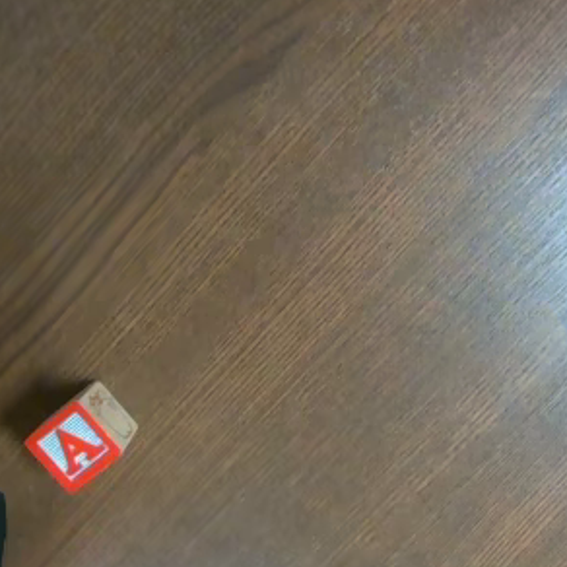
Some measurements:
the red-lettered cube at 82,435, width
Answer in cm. ~3.9 centimeters.
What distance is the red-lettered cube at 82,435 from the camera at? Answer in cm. ~26.2 centimeters.
